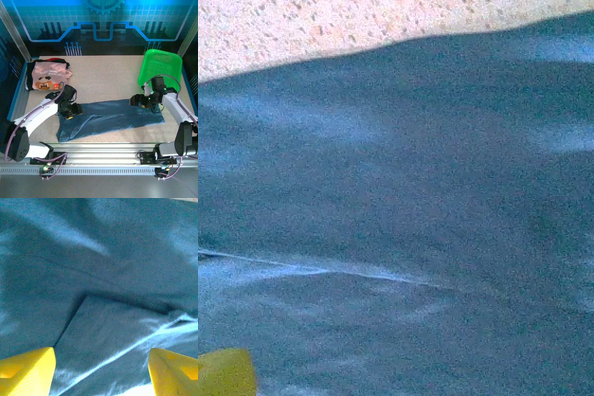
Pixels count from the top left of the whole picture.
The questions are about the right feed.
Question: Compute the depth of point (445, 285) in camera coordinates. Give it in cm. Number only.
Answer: 20.2

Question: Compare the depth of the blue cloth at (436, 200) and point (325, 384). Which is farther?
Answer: point (325, 384)

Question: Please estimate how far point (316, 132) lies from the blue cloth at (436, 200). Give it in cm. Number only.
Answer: 8.1

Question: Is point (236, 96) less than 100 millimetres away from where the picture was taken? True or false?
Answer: False

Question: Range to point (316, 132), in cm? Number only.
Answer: 23.4

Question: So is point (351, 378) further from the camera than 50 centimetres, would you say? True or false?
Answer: False

